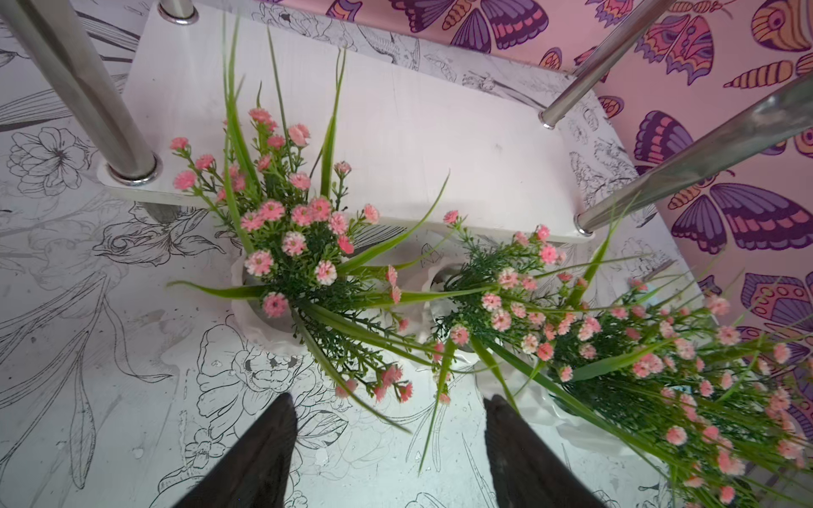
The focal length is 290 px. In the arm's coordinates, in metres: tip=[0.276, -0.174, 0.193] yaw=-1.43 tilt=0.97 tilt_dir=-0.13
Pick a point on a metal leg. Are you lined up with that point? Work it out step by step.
Metal leg: at (707, 161)
Spot straight below the gripper: (317, 401)
Gap right in the picture ≈ 0.300 m
Gap up in the picture ≈ 0.181 m
Picture right, in the arm's axes = (cos(yaw), sin(yaw)) = (cos(-1.43), sin(-1.43)) = (0.140, -0.990)
Picture up, in the arm's axes = (-sin(yaw), cos(yaw)) = (0.990, 0.140)
Move = gap right × picture right + gap up × picture up = 0.300 × (0.140, -0.990) + 0.181 × (0.990, 0.140) = (0.221, -0.272) m
Goal = tip + move = (0.276, -0.174) + (0.221, -0.272) = (0.497, -0.446) m
Distance to move = √(0.221² + (-0.272)²) = 0.350 m
Lined up (within 0.02 m)? 0.350 ≥ 0.02, so no
